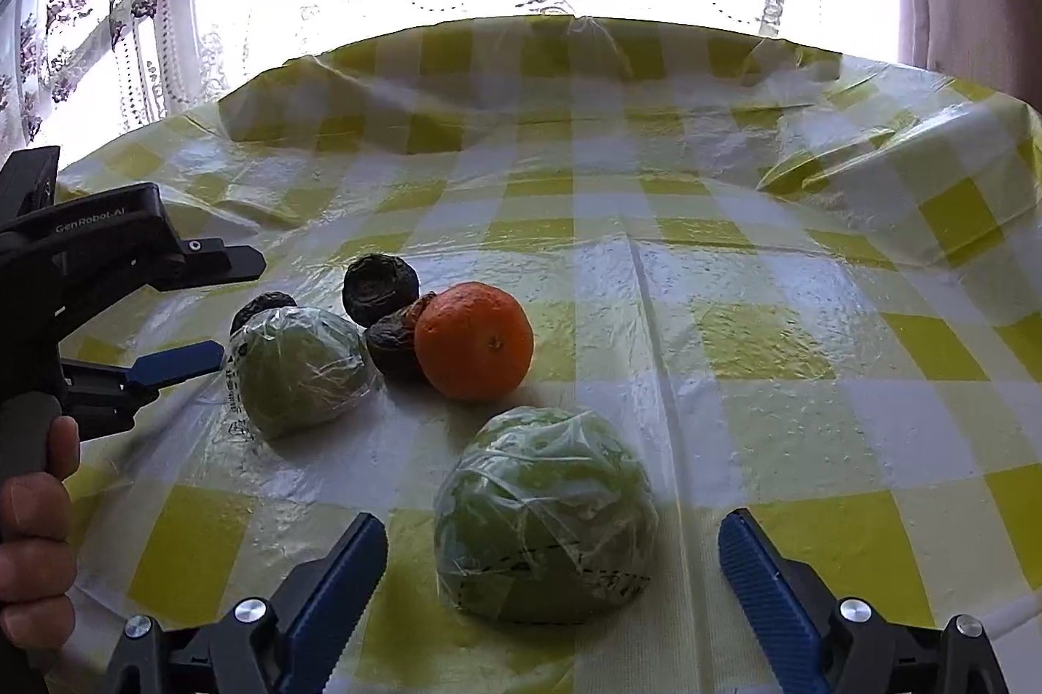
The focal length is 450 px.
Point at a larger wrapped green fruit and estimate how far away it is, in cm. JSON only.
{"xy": [545, 535], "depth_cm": 9.4}
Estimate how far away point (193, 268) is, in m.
0.130
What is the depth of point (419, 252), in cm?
27.0
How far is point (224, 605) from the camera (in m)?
0.106
